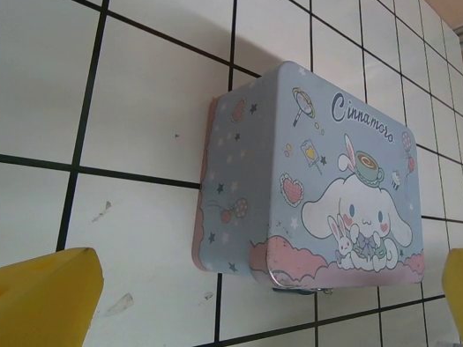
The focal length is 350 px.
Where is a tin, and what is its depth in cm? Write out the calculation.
Pixel: (312, 179)
Endpoints: (306, 288), (317, 76)
Span in the image = √((317 − 306)² + (288 − 76)²) = 212 px
Actual span ≈ 12.7 cm
Distance = focal length × actual span / span in the image = 350 × 12.7 / 212 = 21.0 cm
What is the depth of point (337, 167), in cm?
22.2
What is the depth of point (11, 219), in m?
0.163
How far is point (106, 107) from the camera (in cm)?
20.4
